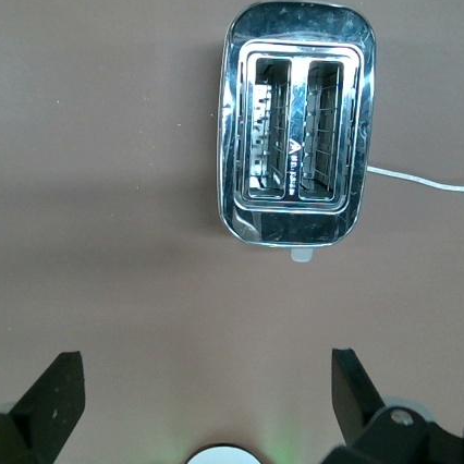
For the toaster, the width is 16 cm.
